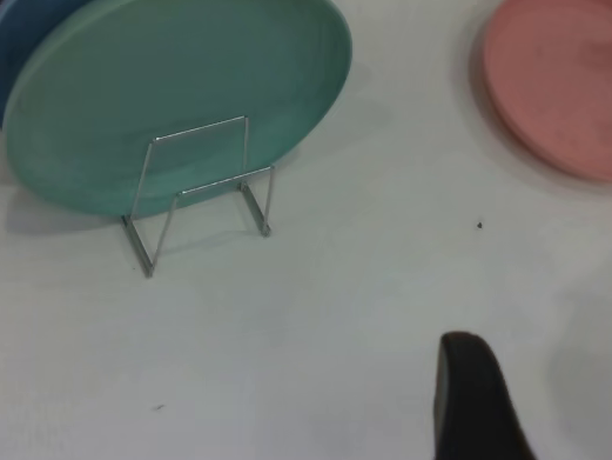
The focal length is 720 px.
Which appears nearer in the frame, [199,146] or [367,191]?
[199,146]

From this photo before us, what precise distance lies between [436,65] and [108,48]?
1.046 feet

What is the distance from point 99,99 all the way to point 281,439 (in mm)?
229

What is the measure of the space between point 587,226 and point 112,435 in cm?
38.0

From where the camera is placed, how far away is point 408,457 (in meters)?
0.46

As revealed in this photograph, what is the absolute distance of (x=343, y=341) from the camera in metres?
0.48

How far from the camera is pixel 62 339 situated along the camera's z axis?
442 millimetres

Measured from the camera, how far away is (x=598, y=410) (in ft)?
1.65

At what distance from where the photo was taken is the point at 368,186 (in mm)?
532

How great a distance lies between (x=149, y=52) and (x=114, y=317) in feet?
0.57

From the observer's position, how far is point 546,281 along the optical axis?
534 millimetres

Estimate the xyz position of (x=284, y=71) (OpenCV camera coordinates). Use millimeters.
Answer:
(-12, -94, 425)

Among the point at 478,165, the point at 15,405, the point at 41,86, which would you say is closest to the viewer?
the point at 41,86

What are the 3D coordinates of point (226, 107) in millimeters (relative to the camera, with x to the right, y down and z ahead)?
(-48, -74, 434)

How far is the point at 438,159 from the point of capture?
0.56m

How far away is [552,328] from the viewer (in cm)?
51.9

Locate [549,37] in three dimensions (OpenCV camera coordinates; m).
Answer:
(0.209, -0.166, 0.619)

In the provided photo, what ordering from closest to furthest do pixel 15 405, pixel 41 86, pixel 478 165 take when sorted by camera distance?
pixel 41 86 < pixel 15 405 < pixel 478 165

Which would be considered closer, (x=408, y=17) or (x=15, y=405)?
(x=15, y=405)

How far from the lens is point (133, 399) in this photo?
43.8cm

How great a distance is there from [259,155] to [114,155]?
0.326 feet

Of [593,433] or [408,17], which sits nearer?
[593,433]

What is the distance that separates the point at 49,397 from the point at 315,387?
16.0 centimetres
